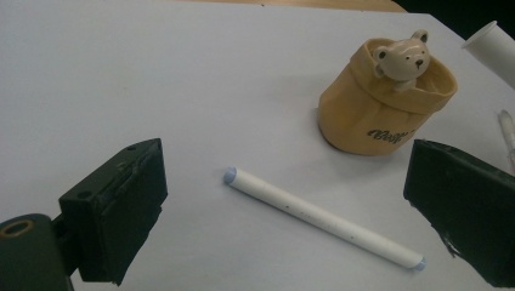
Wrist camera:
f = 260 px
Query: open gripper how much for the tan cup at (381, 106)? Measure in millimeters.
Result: Close to 96 millimeters.
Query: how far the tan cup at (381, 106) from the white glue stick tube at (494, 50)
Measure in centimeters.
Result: That's roughly 10.8 centimeters.
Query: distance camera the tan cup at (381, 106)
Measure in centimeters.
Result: Looks like 18.8 centimeters.
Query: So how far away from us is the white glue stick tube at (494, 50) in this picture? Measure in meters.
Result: About 0.205 meters.
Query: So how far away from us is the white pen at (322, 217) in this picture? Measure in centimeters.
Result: It's 17.7 centimeters away.
